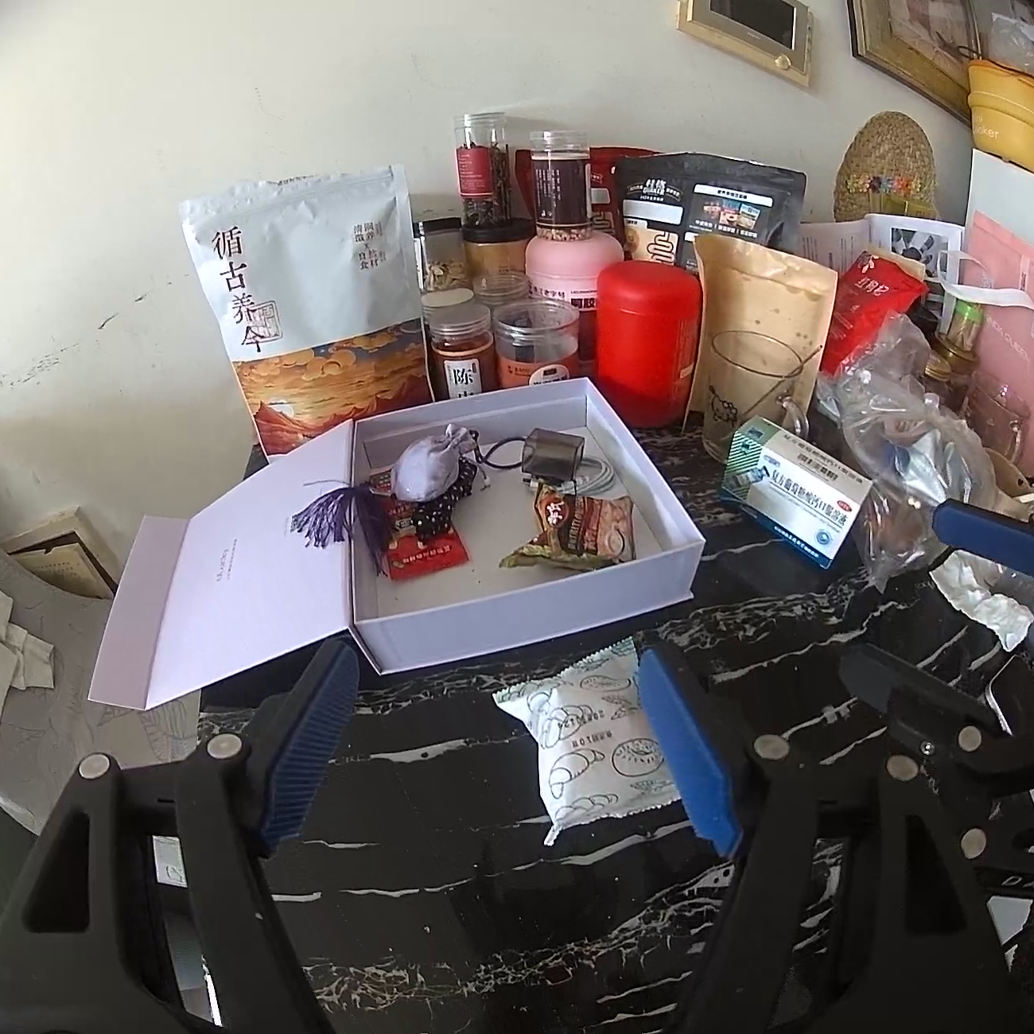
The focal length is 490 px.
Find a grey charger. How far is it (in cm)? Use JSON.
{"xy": [550, 457], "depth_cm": 38.7}
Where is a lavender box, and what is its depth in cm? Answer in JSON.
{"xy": [522, 593], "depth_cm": 27.9}
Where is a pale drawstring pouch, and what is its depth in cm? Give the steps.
Location: (430, 468)
Edge pixels: (397, 499), (466, 429)
Apparent size = sqrt((466 - 397)**2 + (499 - 429)**2) = 98 px
Physical size ~ 7.8 cm
Depth = focal length * physical size / apparent size = 490 * 7.8 / 98 = 39.0 cm
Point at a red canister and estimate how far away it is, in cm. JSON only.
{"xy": [644, 341], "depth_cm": 41.1}
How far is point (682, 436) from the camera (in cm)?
46.9
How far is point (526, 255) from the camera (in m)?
0.474
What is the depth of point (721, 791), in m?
0.065
